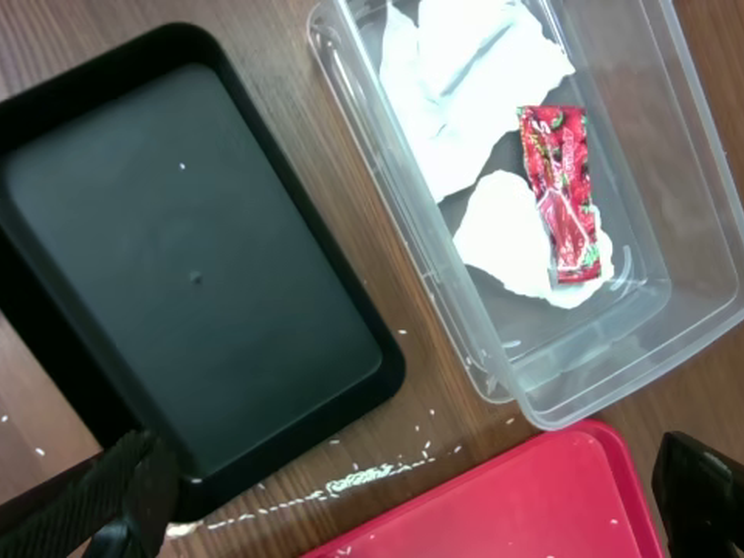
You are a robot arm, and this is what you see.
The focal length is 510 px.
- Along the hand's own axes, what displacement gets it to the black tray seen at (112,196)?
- left 19.9 centimeters, down 2.3 centimeters and forward 24.8 centimeters
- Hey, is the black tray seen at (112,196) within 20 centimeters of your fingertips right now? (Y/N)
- N
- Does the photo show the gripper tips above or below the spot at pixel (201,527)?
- above
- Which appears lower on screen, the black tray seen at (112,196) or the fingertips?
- the fingertips
